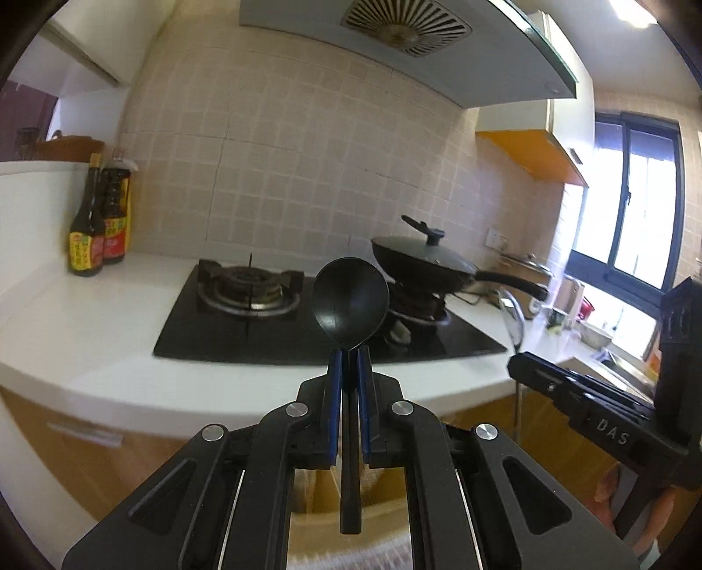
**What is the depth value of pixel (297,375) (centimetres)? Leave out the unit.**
34.3

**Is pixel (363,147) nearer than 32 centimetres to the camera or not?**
no

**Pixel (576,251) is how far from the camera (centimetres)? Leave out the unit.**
113.3

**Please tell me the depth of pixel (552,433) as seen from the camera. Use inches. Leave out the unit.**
26.7

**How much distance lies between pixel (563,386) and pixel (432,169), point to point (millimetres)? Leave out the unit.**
944

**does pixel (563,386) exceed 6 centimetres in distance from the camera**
yes

